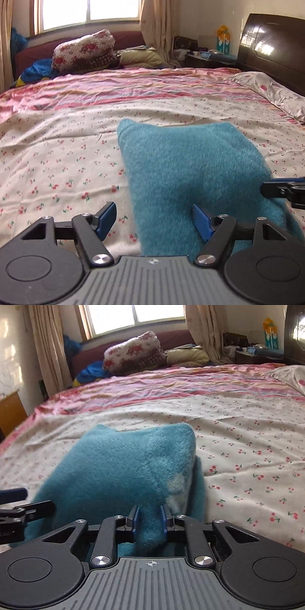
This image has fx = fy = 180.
whats closer to the camera the pale pillow located at column 291, row 98 or the fuzzy teal garment located at column 195, row 170

The fuzzy teal garment.

Which one is less deep in the scene, the spot at pixel column 140, row 287 or the cherry-print bedsheet located at column 44, row 161?

The spot at pixel column 140, row 287.

What distance is the spot at pixel column 10, row 162 from the camera at?

305 millimetres.

